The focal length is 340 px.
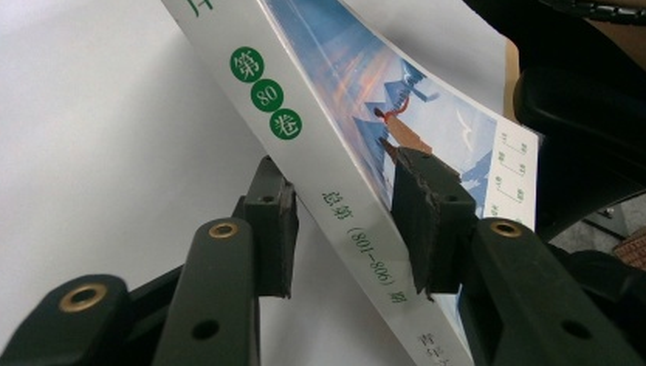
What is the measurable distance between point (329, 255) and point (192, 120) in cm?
10.5

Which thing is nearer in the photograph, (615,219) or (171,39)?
(171,39)

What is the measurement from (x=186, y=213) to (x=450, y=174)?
11.8 cm

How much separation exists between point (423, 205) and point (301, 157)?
0.034m

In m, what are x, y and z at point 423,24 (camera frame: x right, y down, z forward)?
(0.096, -0.152, 0.319)

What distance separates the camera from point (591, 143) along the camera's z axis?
283 mm

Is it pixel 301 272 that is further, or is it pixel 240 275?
pixel 301 272

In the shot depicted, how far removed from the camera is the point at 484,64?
1.009 feet

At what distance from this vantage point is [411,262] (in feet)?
0.313

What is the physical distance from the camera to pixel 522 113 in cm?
29.6

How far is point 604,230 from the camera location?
1.246m

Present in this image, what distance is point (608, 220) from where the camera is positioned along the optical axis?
1.277m

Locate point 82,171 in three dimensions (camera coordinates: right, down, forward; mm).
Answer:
(-110, -5, 153)

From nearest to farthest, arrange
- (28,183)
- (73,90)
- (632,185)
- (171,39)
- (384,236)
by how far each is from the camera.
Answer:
(384,236) → (28,183) → (73,90) → (171,39) → (632,185)

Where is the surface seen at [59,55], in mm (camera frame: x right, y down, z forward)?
(-148, -72, 188)

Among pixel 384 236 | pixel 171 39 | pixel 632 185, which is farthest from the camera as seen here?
pixel 632 185

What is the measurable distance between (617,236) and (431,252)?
62.82 inches

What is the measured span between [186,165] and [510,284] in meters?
0.152

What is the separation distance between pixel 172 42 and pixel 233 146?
93mm

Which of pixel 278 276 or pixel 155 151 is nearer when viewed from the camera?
pixel 278 276

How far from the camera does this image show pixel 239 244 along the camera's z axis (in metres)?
0.070

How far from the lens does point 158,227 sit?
14.8 centimetres

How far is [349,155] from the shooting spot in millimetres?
89
